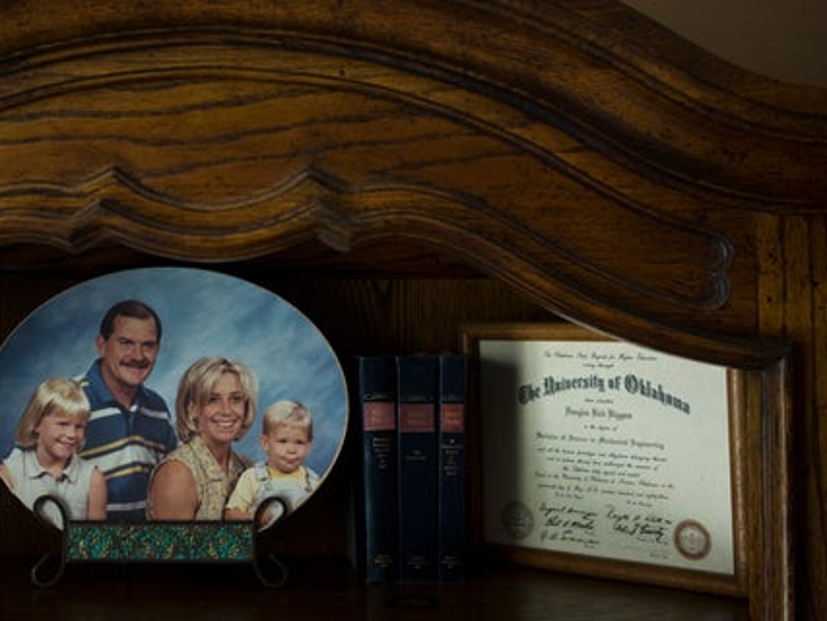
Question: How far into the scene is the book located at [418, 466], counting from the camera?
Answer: The book located at [418, 466] sits about 2.30 m away.

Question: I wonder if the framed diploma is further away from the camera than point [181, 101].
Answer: Yes

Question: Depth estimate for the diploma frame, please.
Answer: Around 2.33 m.

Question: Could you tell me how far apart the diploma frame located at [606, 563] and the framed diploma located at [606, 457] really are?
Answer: Around 0.12 m.

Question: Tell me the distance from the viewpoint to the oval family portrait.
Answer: Roughly 2.35 m from the viewpoint.

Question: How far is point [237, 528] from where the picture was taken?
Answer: Somewhere near 2.27 m.

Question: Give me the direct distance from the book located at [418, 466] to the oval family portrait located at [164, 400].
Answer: Somewhere around 0.29 m.

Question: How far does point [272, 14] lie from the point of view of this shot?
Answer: The camera is 1.99 m from point [272, 14].

